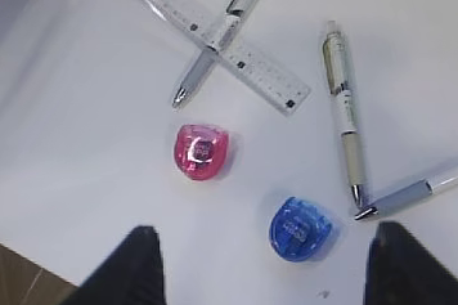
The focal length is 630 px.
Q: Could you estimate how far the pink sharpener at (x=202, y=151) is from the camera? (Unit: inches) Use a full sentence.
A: The pink sharpener at (x=202, y=151) has a depth from the camera of 18.1 in.
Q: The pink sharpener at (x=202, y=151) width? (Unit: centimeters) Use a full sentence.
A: The pink sharpener at (x=202, y=151) has a width of 4.1 cm.
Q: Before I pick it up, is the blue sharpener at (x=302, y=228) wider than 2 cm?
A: Yes.
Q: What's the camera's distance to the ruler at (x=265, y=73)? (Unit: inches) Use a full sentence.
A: In camera coordinates, the ruler at (x=265, y=73) has a depth of 19.4 in.
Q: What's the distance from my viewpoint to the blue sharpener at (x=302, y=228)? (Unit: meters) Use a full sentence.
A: Along the camera's viewing axis, the blue sharpener at (x=302, y=228) is 0.430 m out.
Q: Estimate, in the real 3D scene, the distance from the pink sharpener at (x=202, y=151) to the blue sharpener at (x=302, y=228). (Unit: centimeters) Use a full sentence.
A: The distance separating the pink sharpener at (x=202, y=151) and the blue sharpener at (x=302, y=228) is roughly 9.3 cm.
